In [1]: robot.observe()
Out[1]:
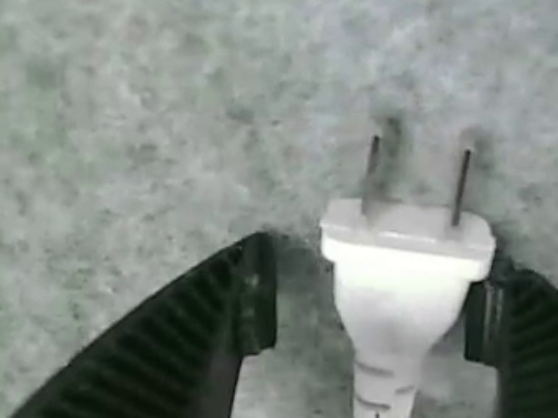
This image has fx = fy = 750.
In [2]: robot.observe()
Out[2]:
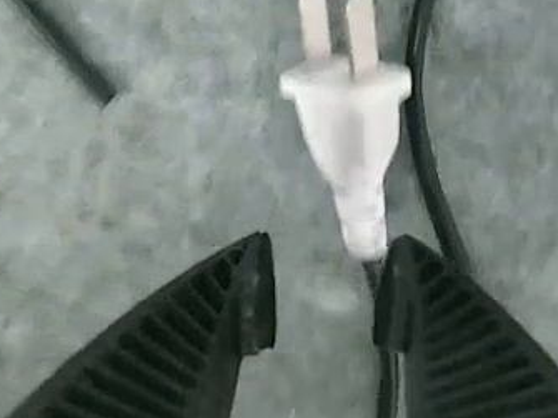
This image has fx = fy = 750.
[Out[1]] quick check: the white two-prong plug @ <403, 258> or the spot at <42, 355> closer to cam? the white two-prong plug @ <403, 258>
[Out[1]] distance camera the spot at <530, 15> 101 millimetres
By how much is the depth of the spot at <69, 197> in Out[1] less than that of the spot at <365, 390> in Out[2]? 57 millimetres
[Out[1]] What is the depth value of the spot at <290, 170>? 120 millimetres
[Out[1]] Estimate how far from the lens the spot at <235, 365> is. 116 millimetres
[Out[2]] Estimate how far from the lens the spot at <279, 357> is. 180 millimetres
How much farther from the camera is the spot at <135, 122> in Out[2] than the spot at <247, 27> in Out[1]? 49 millimetres
